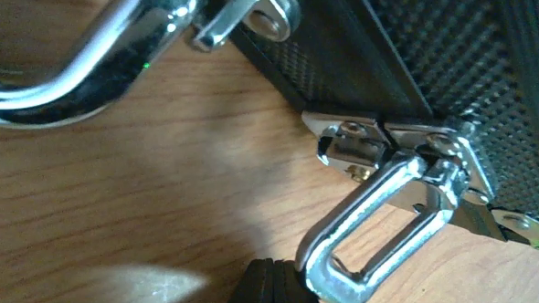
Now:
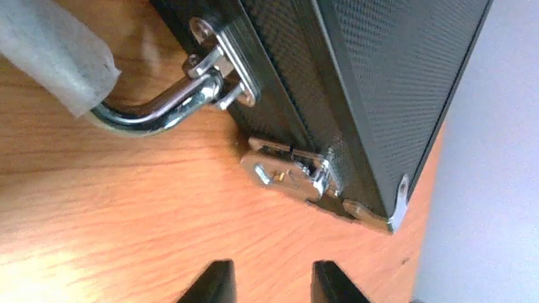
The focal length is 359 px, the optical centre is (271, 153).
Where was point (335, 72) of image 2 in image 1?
moved
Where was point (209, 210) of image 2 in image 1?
[298, 182]
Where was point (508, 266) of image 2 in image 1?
out of view
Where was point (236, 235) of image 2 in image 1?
hidden
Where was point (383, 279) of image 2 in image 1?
out of view
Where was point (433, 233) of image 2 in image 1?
out of view
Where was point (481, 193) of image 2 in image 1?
out of view
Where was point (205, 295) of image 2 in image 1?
on the gripper
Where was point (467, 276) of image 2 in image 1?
out of view
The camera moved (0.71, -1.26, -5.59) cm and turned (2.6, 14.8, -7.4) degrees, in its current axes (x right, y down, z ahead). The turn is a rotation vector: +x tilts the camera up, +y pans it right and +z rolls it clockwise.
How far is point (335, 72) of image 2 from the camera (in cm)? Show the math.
In image 1: it moved, so can't triangulate
Estimated depth ≈ 9.7 cm
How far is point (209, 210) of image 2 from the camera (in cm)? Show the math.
In image 1: (298, 182)
Lens distortion: small
With the camera's turn undone = (298, 182) rotated by (-2.6, -14.8, 7.4) degrees = (199, 196)
Shift in y = 196 − 210 = -14 px
Pixels from centre = 196 − 153 = 43 px
Depth = (focal length × move down − pixels from centre × move ahead) ÷ shift = (359 × (-1.26) − 43 × (-5.59)) ÷ (-14) = (-452.34 − (-240.37)) ÷ (-14) = -211.97 ÷ (-14) = 15.1 cm
